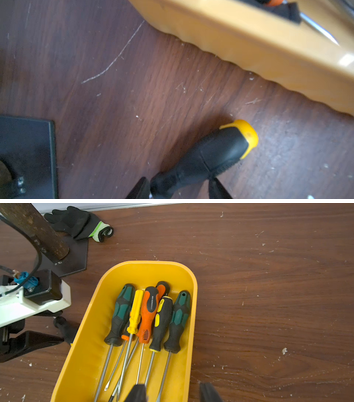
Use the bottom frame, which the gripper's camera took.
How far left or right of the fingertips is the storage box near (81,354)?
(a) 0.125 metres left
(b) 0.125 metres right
a
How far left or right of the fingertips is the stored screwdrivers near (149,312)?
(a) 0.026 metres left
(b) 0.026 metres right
a
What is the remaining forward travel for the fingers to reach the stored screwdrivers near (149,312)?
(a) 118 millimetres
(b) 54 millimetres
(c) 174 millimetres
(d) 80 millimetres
c
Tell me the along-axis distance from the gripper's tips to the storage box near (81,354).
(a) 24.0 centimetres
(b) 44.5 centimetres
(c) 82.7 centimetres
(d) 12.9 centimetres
d
